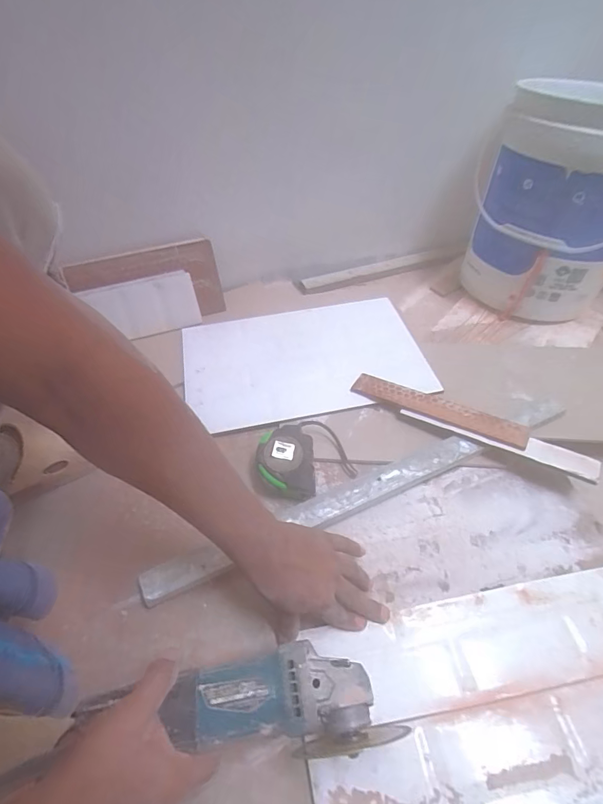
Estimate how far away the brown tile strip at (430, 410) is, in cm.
58.6
